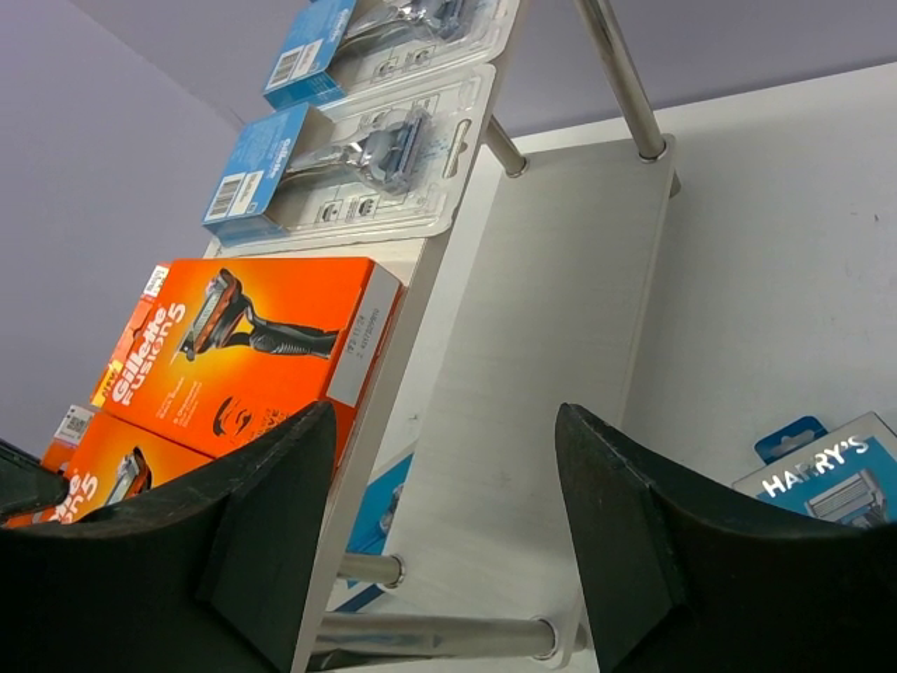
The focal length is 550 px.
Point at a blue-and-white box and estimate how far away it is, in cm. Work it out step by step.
Position in the image: (244, 211)
Edges: (236, 243), (298, 105)
Apparent size = √((298 − 236)² + (243 − 105)²) = 151 px
Actual size ≈ 9.4 cm
Distance from the camera = focal length × actual size / apparent size = 550 × 9.4 / 151 = 34.2 cm
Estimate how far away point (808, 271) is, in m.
0.486
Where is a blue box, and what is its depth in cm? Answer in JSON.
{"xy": [838, 480], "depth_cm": 38.9}
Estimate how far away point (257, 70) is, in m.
0.787
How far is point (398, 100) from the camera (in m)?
0.317
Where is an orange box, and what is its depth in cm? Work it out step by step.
Position in the image: (238, 342)
Edges: (207, 455), (277, 258)
Apparent size = √((277 − 207)² + (455 − 258)²) = 209 px
Actual size ≈ 9.9 cm
Distance from the camera = focal length × actual size / apparent size = 550 × 9.9 / 209 = 26.1 cm
